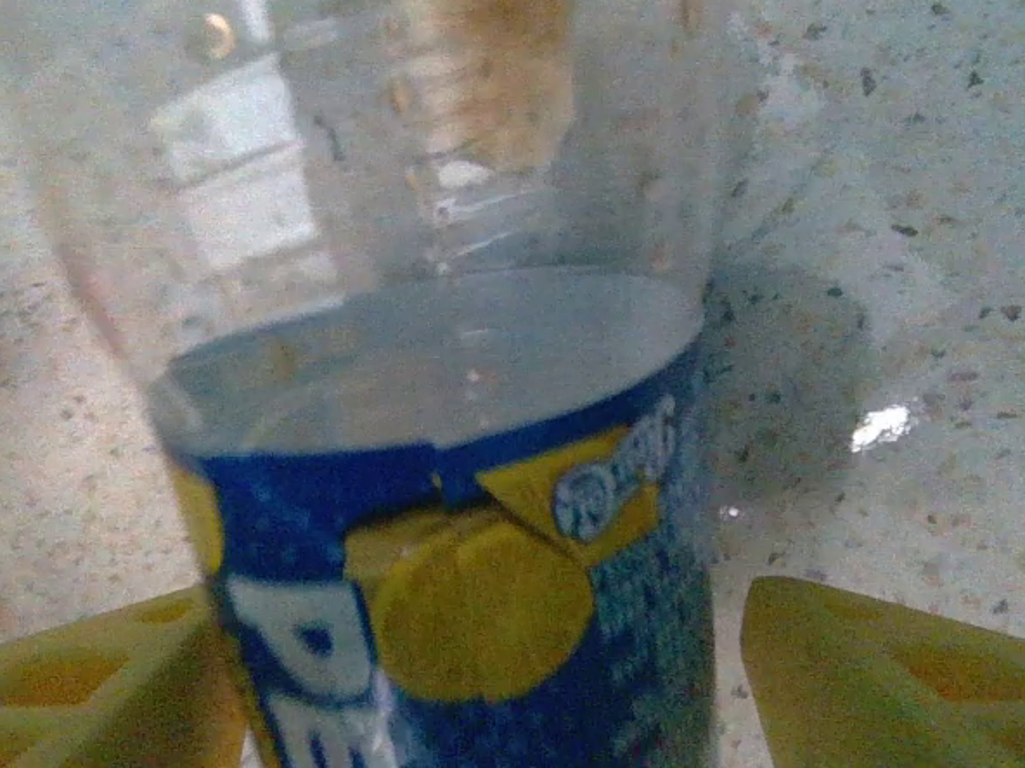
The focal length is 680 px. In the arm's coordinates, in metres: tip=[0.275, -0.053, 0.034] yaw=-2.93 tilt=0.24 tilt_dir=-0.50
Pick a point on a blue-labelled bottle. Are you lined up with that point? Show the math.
Blue-labelled bottle: at (454, 595)
Spot straight below the gripper: (526, 521)
Gap right in the image ≈ 0.002 m
Gap up in the image ≈ 0.025 m (measured parallel to the ground, though from here the point appears below the landing spot)
Image right, in the arm's axes = (cos(yaw), sin(yaw)) = (cos(-2.93), sin(-2.93)) = (-0.978, -0.210)
Image up, in the arm's axes = (-sin(yaw), cos(yaw)) = (0.210, -0.978)
Move = gap right · image right + gap up · image up = 0.002 · (-0.978, -0.210) + 0.025 · (0.210, -0.978) = (0.003, -0.025) m
Goal = tip + move = (0.275, -0.053) + (0.003, -0.025) = (0.278, -0.078) m
Distance to move = √(0.003² + (-0.025)²) = 0.025 m
Lined up (within 0.02 m)? 0.025 ≥ 0.02, so no
